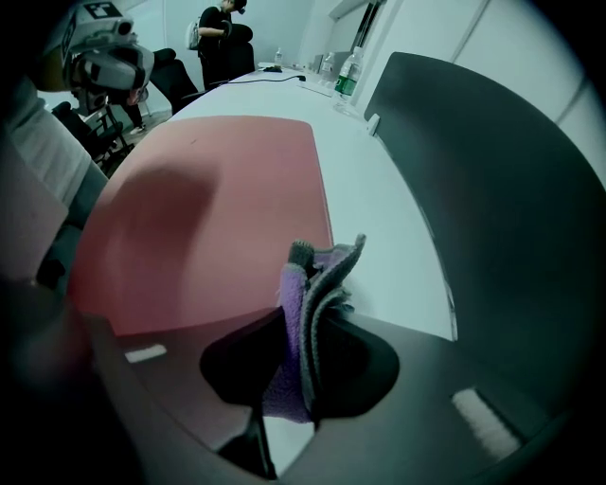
depth of the point at column 368, row 118: 34.7 cm
depth order the point at column 247, row 260 vs the point at column 401, row 182 - farther: the point at column 401, row 182
closer to viewer the point at column 431, row 179 vs the point at column 407, row 278: the point at column 407, row 278
the point at column 334, row 214 range from camera: 18.4 cm
